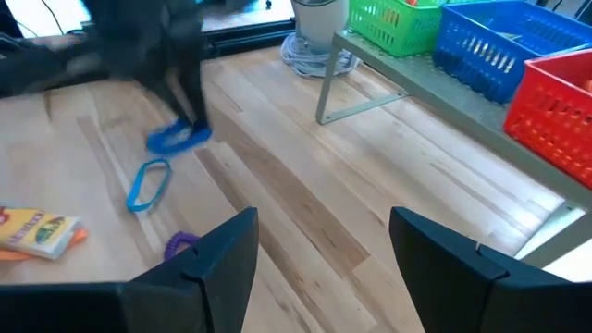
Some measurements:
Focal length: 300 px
Q: Checking: how far is the surface at [407, 180] from my camera right now?
A: The camera sees the surface at [407, 180] at a depth of 396 mm.
Q: Estimate the true distance between the surface at [469, 116] and the surface at [272, 296].
A: Straight-line distance, the surface at [469, 116] to the surface at [272, 296]: 241 mm.
Q: Say which is more distant from the camera: the surface at [437, 117] or the surface at [444, 270].
A: As for the surface at [437, 117] and the surface at [444, 270], the farther away is the surface at [437, 117].
Q: How far into the scene is the surface at [272, 296], counting from the camera?
A: The surface at [272, 296] has a depth from the camera of 266 mm.
Q: Please give distance of the surface at [444, 270] from the surface at [39, 188].
A: The straight-line distance between the surface at [444, 270] and the surface at [39, 188] is 393 mm.
Q: How far off is the surface at [469, 116] from whoever took this picture?
A: The surface at [469, 116] is at a depth of 270 mm.
Q: From the viewpoint of this shot, is the surface at [39, 188] under 720 mm away?
A: yes
Q: Can you tell how far the surface at [215, 122] is from the camera?
A: As far as I can tell, the surface at [215, 122] is 428 mm from the camera.
